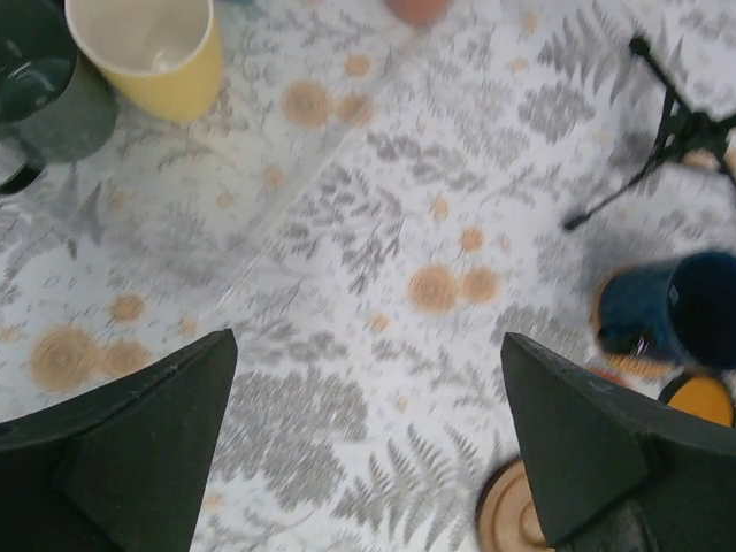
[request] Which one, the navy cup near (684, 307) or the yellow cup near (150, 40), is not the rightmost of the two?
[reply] the yellow cup
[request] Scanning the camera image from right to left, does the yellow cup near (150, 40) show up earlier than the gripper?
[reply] no
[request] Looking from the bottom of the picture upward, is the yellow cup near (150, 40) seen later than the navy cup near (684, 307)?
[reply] yes
